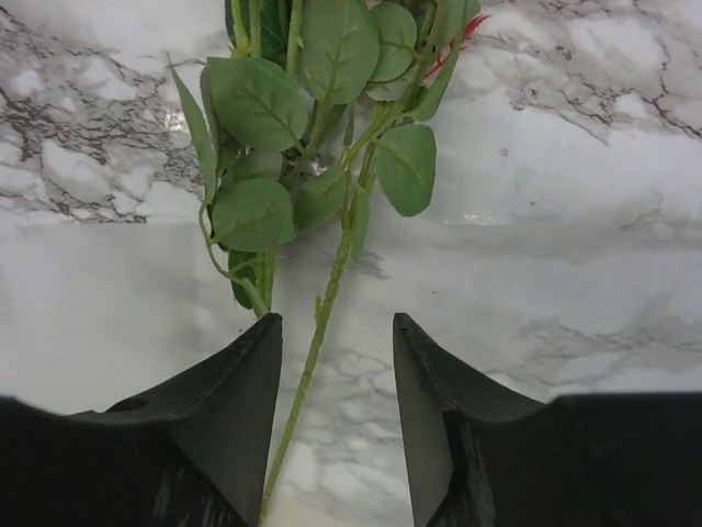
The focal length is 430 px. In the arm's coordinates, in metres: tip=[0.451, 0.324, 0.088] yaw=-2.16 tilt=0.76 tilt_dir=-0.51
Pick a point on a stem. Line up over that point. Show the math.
Stem: at (347, 236)
Spot straight below the gripper: (351, 289)
Offset right in the picture ~ 0.000 m
Offset up in the picture ~ 0.027 m
Picture right, in the arm's axes = (cos(yaw), sin(yaw)) = (cos(-2.16), sin(-2.16)) = (-0.556, -0.831)
Picture up, in the arm's axes = (-sin(yaw), cos(yaw)) = (0.831, -0.556)
Move = offset right * picture right + offset up * picture up = 0.000 * (-0.556, -0.831) + 0.027 * (0.831, -0.556) = (0.022, -0.015) m
Goal = tip + move = (0.451, 0.324) + (0.022, -0.015) = (0.473, 0.309) m
Distance to move = sqrt(0.022**2 + (-0.015)**2) = 0.027 m
Lined up to begin with (within 0.02 m)? 0.027 >= 0.02, so no
